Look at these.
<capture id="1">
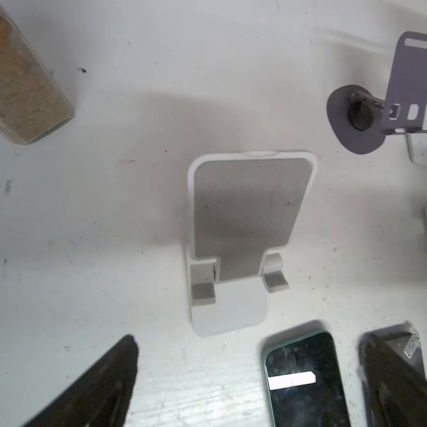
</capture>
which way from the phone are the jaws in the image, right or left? left
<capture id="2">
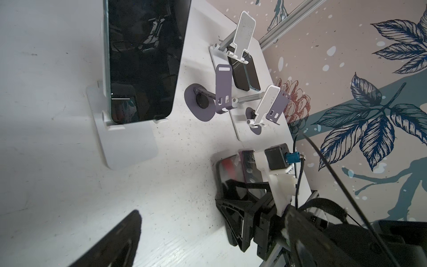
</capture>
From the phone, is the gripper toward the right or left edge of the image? right
